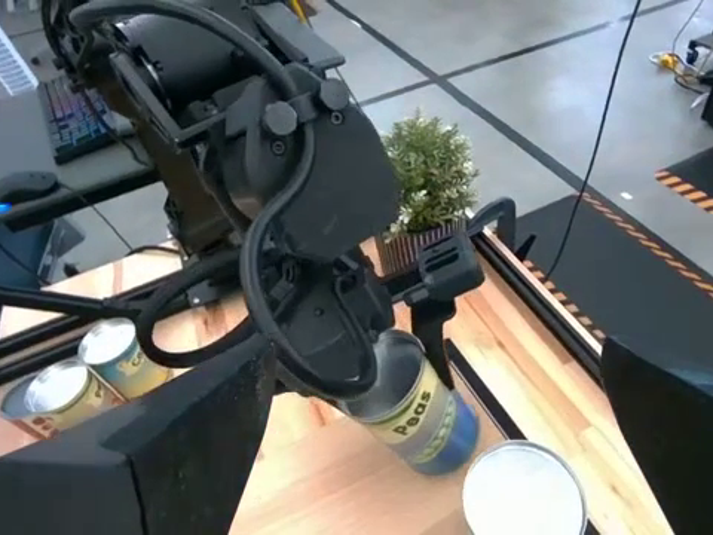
> Judge whether point (364, 133) lies more than 0.31 meters away from the camera.
A) No
B) Yes
A
> i need the depth for point (599, 479)
A) 0.24 meters
B) 0.48 meters
C) 0.34 meters
B
> Which is at less depth: point (510, 135) or point (20, 329)?
A) point (20, 329)
B) point (510, 135)
A
> How far is point (452, 31) from point (165, 116)?
A) 5.99 meters
B) 1.62 meters
C) 3.88 meters
D) 2.51 meters
C
> Need to know the nearer one: point (614, 498) or point (165, 116).
A) point (614, 498)
B) point (165, 116)
B
> Please tell me the depth of point (452, 31) as seen from the camera.
A) 7.23 meters
B) 1.80 meters
C) 0.90 meters
D) 3.61 meters
D
